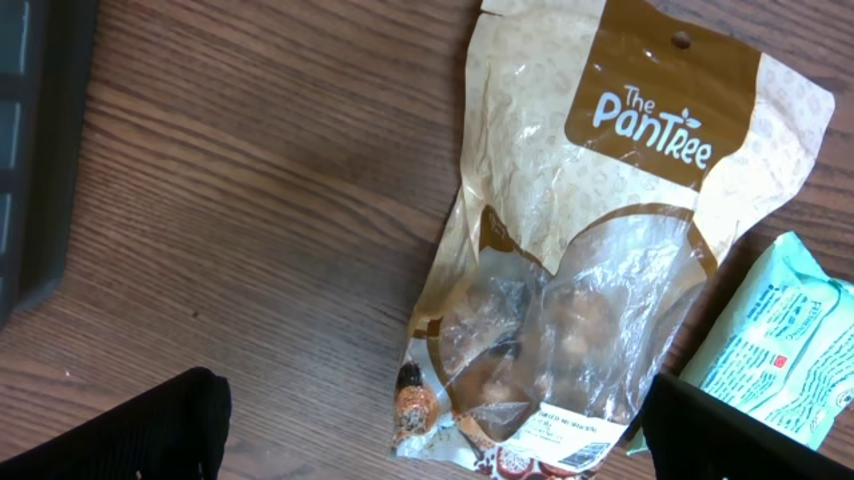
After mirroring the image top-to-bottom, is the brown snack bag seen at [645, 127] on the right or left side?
right
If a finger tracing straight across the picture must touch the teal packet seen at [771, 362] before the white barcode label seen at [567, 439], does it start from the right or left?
right
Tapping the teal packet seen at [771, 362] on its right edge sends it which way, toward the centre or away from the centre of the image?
toward the centre
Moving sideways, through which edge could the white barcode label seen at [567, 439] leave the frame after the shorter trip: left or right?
right
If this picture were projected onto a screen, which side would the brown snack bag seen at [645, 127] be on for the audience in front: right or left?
right
